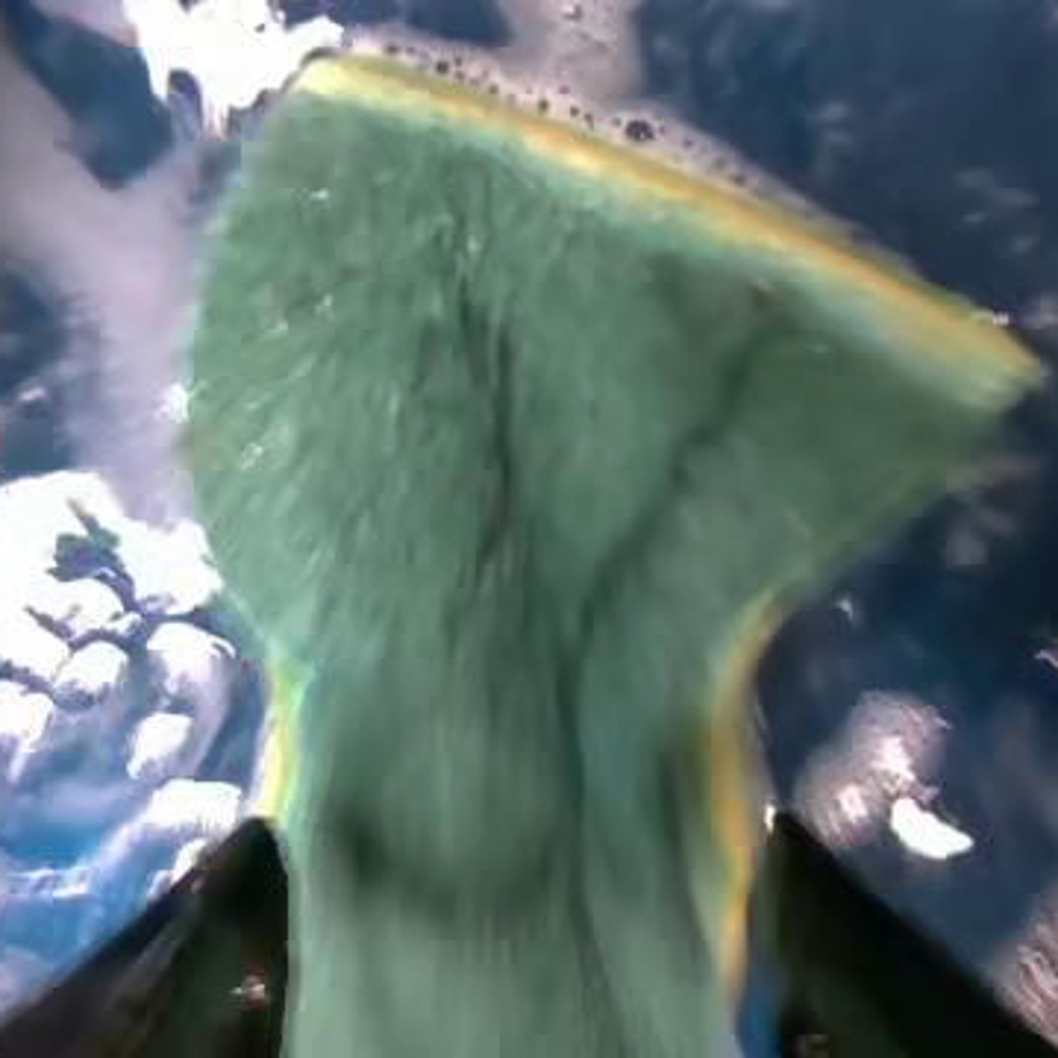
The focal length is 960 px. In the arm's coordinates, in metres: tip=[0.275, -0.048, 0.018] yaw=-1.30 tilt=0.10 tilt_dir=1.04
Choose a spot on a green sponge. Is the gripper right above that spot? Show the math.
Green sponge: at (524, 501)
Going straight down, the gripper lands at: (526, 771)
Gap right in the picture: about -0.001 m
Gap up in the picture: about 0.031 m
Picture right, in the arm's axes = (cos(yaw), sin(yaw)) = (cos(-1.30), sin(-1.30)) = (0.267, -0.964)
Picture up, in the arm's axes = (-sin(yaw), cos(yaw)) = (0.964, 0.267)
Move = gap right * picture right + gap up * picture up = -0.001 * (0.267, -0.964) + 0.031 * (0.964, 0.267) = (0.030, 0.009) m
Target = tip + move = (0.275, -0.048) + (0.030, 0.009) = (0.305, -0.039) m
Length of the move = sqrt(0.030^2 + 0.009^2) = 0.031 m
Lined up (within 0.02 m)? 0.031 >= 0.02, so no
